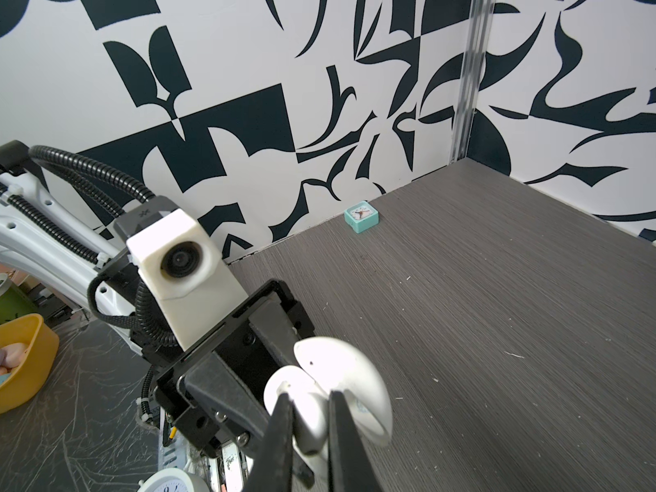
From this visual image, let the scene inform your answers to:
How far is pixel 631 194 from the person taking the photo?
536 millimetres

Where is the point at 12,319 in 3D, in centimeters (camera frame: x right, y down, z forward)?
(-66.3, 14.4, 53.2)

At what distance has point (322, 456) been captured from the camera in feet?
0.261

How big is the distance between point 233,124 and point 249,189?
137 mm

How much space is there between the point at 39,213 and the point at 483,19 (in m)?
0.856

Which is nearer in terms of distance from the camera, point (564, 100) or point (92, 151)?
point (92, 151)

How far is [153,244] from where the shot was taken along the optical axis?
4.84 inches

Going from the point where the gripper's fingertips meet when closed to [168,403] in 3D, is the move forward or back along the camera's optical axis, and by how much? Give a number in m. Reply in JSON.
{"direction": "forward", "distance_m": 0.058}

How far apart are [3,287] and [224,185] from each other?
1.601 feet

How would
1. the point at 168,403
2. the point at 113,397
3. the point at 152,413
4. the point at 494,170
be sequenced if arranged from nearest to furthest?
the point at 168,403, the point at 152,413, the point at 113,397, the point at 494,170

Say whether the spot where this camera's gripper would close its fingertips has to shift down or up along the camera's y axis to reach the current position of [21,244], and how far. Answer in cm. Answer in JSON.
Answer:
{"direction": "up", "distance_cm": 5.3}

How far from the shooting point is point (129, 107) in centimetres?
45.3

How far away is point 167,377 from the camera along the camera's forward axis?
15.4 cm

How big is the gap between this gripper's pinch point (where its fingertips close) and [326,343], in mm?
23

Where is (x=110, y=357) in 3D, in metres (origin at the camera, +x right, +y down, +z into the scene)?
(-0.405, 0.194, 0.484)

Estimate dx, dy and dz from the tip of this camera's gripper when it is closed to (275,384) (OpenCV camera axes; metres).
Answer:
(-0.014, 0.000, 0.013)

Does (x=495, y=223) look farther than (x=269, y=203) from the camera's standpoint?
No

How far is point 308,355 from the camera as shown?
0.357 feet

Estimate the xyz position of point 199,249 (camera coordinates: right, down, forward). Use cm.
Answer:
(-6.9, 0.2, 14.3)

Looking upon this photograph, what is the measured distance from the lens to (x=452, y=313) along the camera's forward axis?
0.462 meters

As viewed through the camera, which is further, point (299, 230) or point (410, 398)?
point (299, 230)

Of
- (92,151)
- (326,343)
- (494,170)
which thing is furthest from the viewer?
(494,170)

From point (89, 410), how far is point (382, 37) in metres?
0.842

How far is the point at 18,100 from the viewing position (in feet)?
1.271

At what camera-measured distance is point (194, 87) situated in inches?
18.94

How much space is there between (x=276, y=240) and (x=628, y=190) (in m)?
0.719

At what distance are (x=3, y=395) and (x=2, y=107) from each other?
42.4 cm
